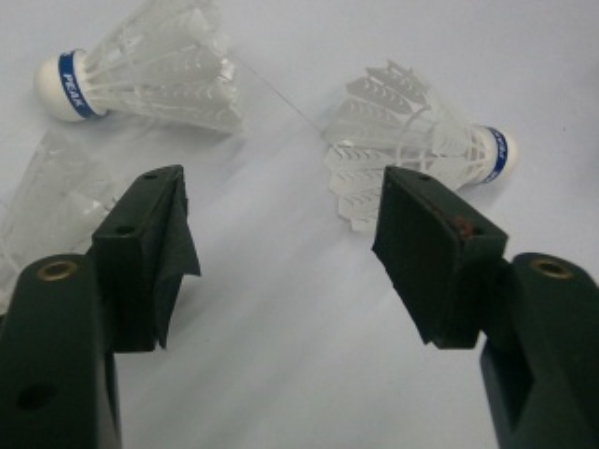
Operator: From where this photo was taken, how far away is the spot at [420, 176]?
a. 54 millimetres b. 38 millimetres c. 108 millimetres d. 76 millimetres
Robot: c
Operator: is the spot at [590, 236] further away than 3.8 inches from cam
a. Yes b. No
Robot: a
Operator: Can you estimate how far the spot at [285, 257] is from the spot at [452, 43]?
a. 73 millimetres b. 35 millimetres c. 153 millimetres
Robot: c
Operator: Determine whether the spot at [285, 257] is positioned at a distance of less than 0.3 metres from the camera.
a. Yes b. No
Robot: a
